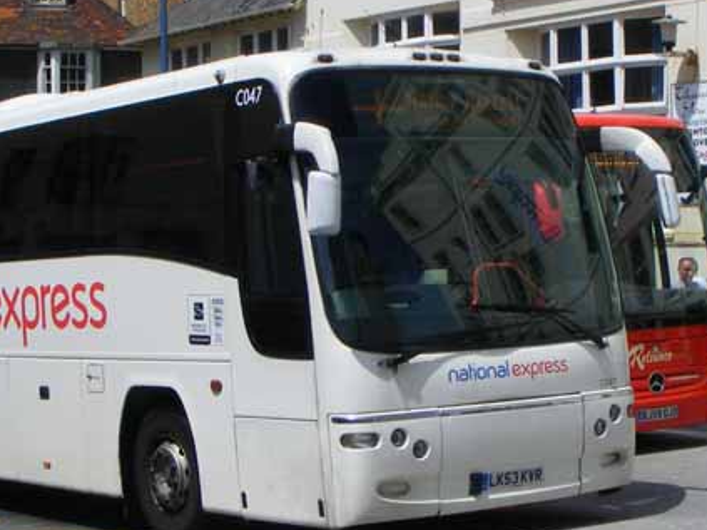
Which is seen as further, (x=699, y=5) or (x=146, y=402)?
(x=699, y=5)

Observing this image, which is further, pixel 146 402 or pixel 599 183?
pixel 599 183

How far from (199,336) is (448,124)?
2223mm

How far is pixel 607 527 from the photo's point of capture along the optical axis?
1206 centimetres

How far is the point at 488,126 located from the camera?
38.5ft

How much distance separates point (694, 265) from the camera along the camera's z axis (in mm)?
17286

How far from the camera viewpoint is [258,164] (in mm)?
11257

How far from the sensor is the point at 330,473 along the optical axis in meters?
10.7

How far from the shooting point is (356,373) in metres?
10.7

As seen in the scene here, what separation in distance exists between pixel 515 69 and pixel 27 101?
479 cm

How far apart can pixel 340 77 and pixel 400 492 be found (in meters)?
2.68

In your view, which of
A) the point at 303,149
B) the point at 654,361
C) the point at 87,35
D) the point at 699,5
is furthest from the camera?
the point at 87,35

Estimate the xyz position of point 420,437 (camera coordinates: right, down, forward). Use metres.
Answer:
(0.41, 1.07, 10.87)

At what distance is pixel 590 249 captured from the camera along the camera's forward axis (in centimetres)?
1185

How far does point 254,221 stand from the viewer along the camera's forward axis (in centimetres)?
1130

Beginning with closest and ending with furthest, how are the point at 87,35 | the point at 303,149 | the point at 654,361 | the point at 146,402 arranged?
the point at 303,149
the point at 146,402
the point at 654,361
the point at 87,35

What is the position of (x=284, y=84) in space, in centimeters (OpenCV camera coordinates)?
(-44, -115, 1110)

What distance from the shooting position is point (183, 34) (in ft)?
153

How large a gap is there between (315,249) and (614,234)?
261 inches

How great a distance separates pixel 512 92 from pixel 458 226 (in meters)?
1.28

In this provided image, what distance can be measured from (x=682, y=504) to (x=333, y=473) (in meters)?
3.69

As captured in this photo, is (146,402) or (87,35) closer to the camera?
(146,402)

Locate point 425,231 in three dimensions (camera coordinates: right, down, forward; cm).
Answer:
(45, -21, 1107)
